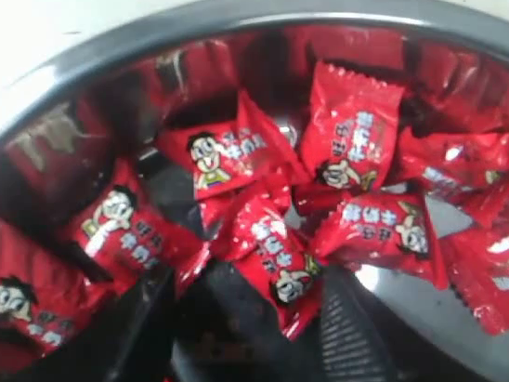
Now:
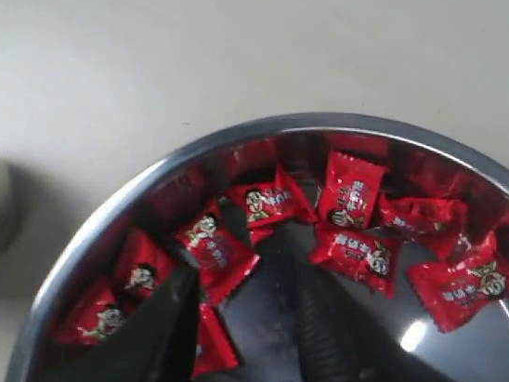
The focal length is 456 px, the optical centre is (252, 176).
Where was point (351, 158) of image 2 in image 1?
[350, 74]
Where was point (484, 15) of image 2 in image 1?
out of view
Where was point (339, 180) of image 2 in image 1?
[333, 113]
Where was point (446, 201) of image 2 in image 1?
[496, 136]
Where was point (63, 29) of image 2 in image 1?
out of view
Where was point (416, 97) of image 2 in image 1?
out of view
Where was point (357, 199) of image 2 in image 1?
[365, 142]
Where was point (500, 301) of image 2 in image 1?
out of view
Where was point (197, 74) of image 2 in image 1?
out of view
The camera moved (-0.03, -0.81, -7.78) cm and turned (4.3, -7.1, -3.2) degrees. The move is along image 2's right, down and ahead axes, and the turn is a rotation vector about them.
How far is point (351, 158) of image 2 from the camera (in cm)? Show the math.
Match in image 1: (350, 74)
Lens distortion: small
With the camera's turn undone = (350, 74) rotated by (-4.3, 7.1, 3.2) degrees = (414, 114)
Shift in x = 414 - 351 = 63 px
Pixels from centre = 414 - 252 = 162 px
Depth = (focal length × move right - pixels from centre × move ahead) / shift = (456 × (-0.03) - 162 × (-7.78)) / 63 = (-13.68 - (-1260.36)) / 63 = 1246.68 / 63 = 19.8 cm
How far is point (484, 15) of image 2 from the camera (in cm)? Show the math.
Match in image 1: out of view, so can't triangulate
Estimated depth ≈ 22.8 cm
